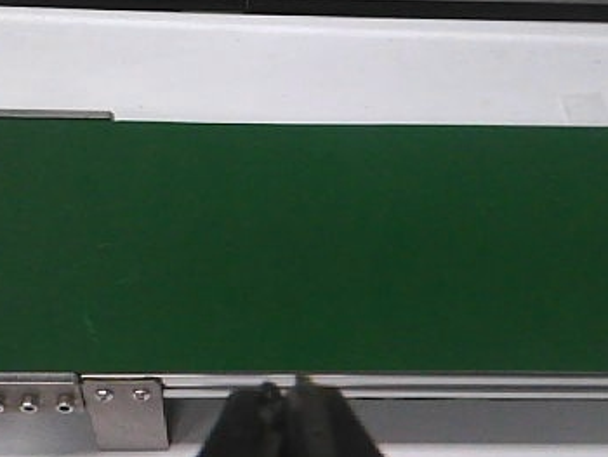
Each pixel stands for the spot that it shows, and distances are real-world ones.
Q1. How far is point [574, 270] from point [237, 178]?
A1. 0.167 metres

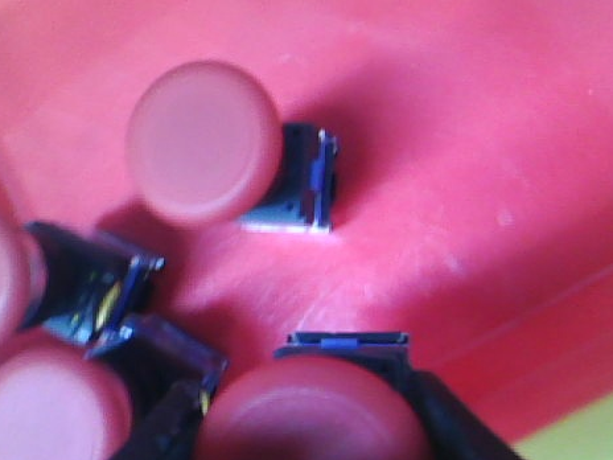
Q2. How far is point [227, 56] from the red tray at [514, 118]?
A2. 0.101 metres

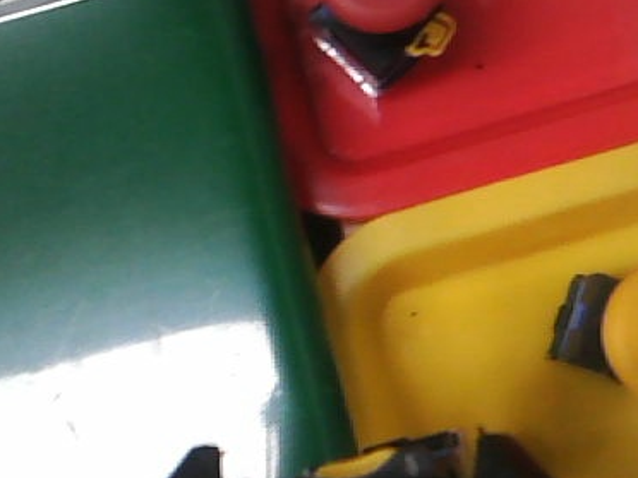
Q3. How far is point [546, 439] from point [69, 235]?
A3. 0.167 metres

